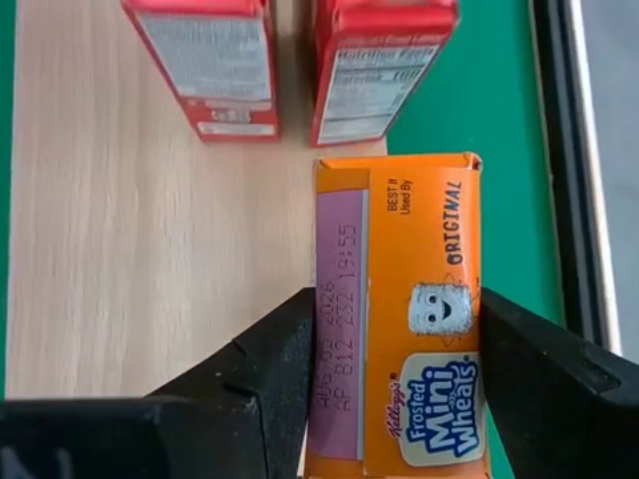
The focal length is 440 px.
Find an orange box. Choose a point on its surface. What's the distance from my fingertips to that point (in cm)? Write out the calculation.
Where the fingertips would meet: at (406, 315), depth ≈ 10.9 cm
Orange box: at (397, 403), depth ≈ 8.8 cm
Ahead = object depth - fingertip depth = 8.8 - 10.9 = -2.1 cm
Right of the fingertips ≈ -0.4 cm
Down from the fingertips ≈ 1.4 cm
Total distance = √(ahead² + right² + down²) = √((-2.1)² + (-0.4)² + 1.4²) = 2.6 cm
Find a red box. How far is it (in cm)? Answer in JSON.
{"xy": [208, 37], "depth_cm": 13.4}
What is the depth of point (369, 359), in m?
0.089
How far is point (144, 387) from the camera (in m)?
0.216
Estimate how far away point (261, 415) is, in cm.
6.0
